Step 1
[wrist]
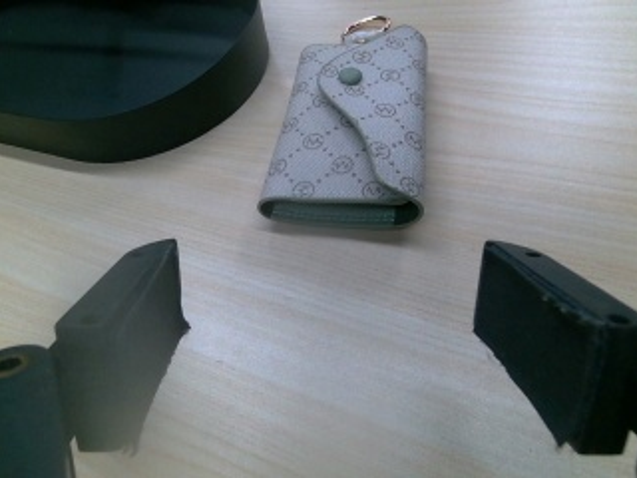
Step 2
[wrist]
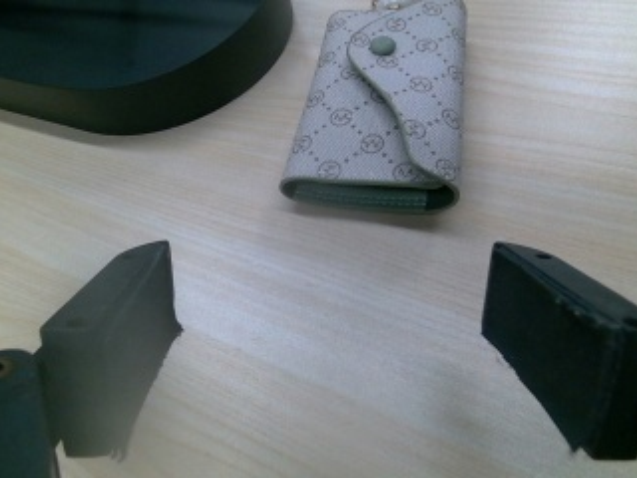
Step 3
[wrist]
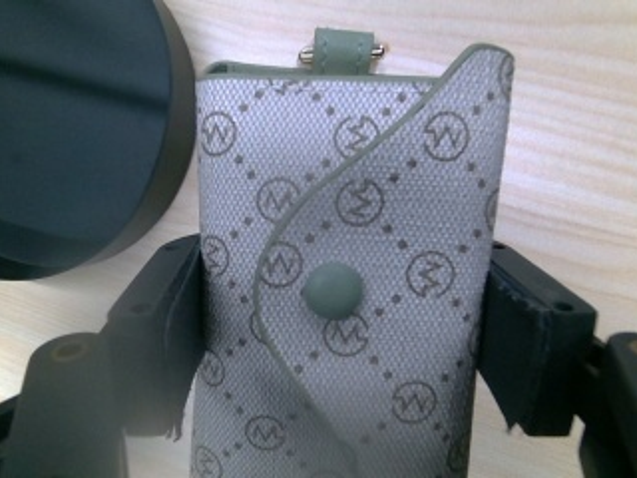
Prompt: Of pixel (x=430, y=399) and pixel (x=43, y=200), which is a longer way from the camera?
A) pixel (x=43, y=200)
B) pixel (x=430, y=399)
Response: A) pixel (x=43, y=200)

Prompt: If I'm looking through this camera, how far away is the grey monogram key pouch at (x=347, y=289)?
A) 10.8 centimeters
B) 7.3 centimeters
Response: B) 7.3 centimeters

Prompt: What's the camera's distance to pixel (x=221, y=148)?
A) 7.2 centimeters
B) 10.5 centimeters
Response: A) 7.2 centimeters

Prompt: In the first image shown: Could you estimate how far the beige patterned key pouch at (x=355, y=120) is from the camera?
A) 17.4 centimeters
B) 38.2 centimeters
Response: A) 17.4 centimeters

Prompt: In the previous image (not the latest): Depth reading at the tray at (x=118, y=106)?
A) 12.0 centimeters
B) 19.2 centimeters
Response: B) 19.2 centimeters

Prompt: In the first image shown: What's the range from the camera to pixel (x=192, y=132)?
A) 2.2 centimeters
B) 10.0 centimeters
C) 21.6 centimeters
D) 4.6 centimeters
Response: C) 21.6 centimeters

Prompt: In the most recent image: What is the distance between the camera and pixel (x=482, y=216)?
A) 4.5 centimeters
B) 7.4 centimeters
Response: B) 7.4 centimeters

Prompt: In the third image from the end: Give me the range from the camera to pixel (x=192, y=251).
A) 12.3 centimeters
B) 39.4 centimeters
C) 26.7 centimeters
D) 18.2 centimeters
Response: D) 18.2 centimeters

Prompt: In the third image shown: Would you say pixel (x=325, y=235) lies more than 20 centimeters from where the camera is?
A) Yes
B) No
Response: B) No

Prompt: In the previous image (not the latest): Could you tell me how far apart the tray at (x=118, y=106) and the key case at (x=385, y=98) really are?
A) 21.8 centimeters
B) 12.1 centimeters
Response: B) 12.1 centimeters

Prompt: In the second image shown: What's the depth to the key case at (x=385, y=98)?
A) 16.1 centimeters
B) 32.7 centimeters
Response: A) 16.1 centimeters

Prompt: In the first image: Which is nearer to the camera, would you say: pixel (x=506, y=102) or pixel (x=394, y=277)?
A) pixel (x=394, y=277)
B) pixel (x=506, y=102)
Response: A) pixel (x=394, y=277)

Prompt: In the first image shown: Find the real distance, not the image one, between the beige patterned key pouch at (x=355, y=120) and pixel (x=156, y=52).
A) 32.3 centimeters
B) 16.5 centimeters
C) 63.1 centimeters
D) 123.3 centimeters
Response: B) 16.5 centimeters

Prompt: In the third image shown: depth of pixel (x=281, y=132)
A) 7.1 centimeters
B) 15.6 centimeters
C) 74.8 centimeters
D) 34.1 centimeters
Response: A) 7.1 centimeters

